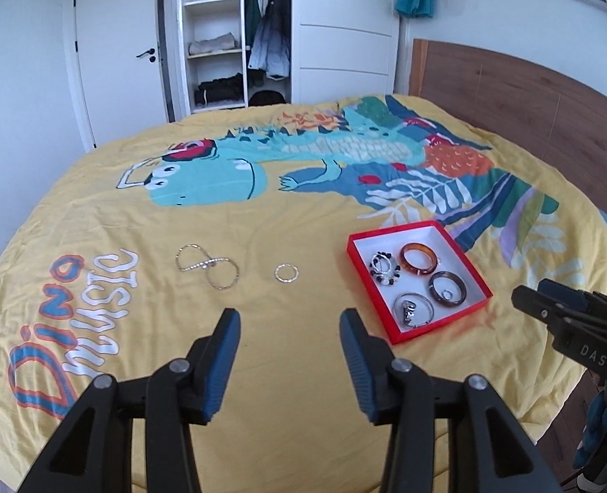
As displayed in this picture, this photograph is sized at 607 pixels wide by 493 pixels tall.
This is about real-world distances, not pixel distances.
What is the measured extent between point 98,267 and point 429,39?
1.902 meters

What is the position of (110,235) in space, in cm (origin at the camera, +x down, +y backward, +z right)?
(-2.4, -48.5, -43.0)

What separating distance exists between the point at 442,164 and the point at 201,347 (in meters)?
0.866

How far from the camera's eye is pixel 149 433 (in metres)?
0.045

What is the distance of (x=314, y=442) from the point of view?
24.8 cm

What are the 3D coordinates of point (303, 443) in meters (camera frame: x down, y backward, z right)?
(0.225, -0.247, 0.003)

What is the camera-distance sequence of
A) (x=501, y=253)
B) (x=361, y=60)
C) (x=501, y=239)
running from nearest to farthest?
(x=501, y=253) → (x=501, y=239) → (x=361, y=60)

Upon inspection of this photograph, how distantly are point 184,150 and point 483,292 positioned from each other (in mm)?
941

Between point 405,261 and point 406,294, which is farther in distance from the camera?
point 405,261

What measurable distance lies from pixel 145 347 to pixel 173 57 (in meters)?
2.062

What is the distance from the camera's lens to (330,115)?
43.47 inches

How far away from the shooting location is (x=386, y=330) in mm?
363

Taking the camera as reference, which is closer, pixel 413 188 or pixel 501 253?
pixel 501 253

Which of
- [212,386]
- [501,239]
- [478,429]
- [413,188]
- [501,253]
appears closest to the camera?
[478,429]

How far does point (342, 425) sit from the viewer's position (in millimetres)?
265

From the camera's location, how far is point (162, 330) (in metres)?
0.346

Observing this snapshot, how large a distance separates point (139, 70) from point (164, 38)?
0.307 m

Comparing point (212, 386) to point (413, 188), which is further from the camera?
point (413, 188)

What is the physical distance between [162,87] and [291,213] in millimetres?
1796

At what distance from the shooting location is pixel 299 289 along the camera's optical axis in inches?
16.68

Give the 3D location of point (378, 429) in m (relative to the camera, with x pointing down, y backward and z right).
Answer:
(0.220, -0.259, 0.094)

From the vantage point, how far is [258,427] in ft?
0.847

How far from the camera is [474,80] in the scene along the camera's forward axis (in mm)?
909
